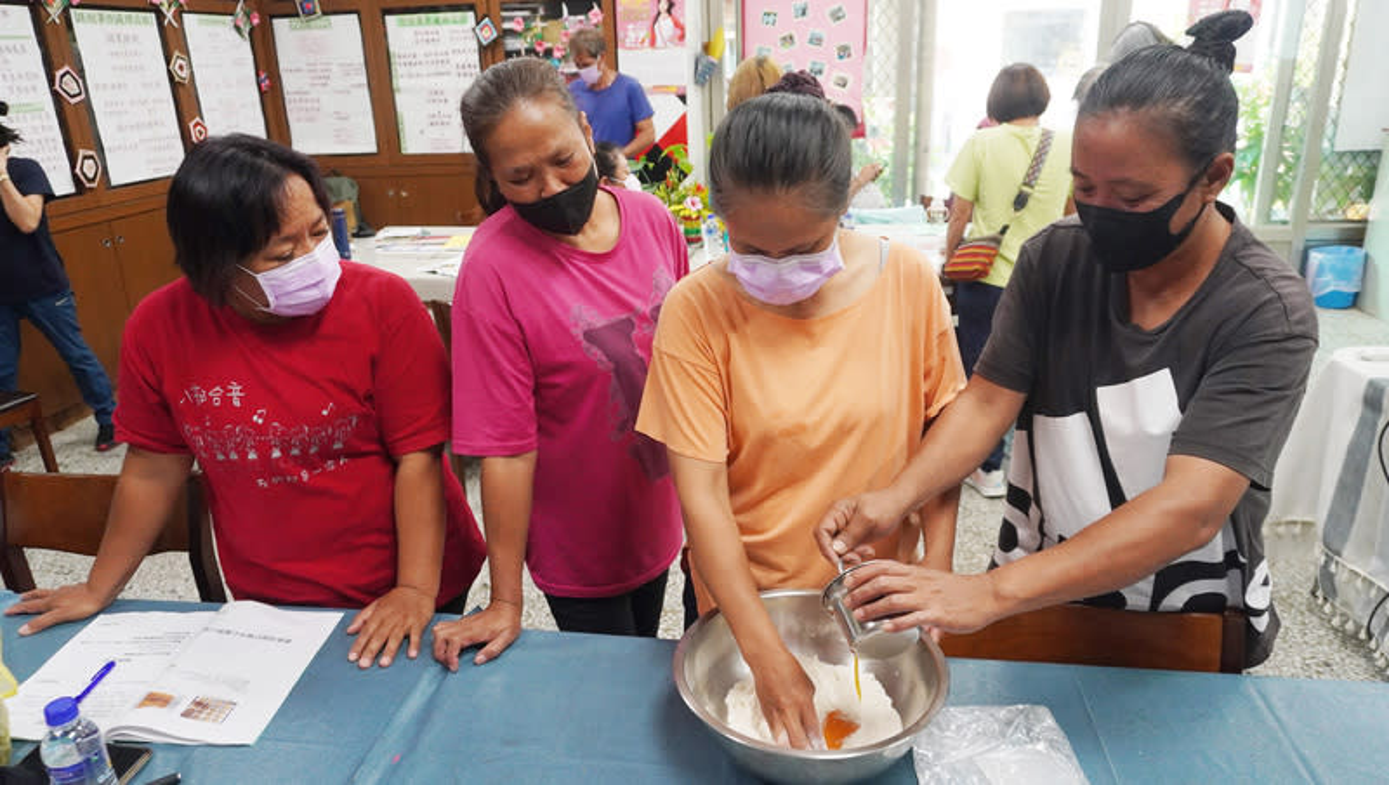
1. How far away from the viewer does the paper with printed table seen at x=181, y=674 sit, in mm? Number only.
1297
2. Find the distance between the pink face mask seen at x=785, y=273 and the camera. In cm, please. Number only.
117.5
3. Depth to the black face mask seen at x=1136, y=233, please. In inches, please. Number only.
45.3
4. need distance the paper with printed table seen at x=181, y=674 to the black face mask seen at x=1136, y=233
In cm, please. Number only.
123.7
